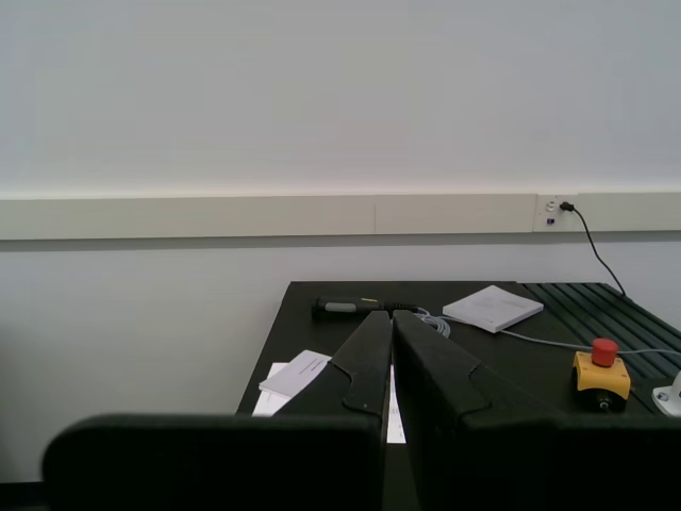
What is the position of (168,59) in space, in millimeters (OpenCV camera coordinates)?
(-470, -509, 1062)

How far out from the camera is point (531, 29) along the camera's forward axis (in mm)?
1045

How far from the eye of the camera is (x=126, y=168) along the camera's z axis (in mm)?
1145

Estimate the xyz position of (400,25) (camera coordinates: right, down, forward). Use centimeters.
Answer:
(12.6, -58.4, 104.2)

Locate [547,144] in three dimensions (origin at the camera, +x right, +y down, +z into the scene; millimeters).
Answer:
(540, -308, 1134)

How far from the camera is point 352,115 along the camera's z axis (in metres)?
1.110

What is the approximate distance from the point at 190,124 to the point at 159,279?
1.549 feet

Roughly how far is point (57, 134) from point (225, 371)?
0.829 meters

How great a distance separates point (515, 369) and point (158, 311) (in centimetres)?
103.6

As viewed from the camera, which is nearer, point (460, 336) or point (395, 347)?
point (395, 347)

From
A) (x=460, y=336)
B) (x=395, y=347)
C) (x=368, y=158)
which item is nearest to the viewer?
(x=395, y=347)

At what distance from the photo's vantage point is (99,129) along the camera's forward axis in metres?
1.111

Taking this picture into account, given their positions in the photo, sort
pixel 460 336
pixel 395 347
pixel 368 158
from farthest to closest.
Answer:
pixel 368 158 → pixel 460 336 → pixel 395 347

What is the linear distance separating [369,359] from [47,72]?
4.470 feet

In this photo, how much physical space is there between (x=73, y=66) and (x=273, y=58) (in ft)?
1.705

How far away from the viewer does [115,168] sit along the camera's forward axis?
45.05 inches

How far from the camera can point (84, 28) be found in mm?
1038

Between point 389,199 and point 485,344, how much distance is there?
19.25 inches

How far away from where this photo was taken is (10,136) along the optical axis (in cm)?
111.0

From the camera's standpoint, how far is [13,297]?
1.255 metres

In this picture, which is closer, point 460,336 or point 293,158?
point 460,336

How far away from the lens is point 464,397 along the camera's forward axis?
61mm
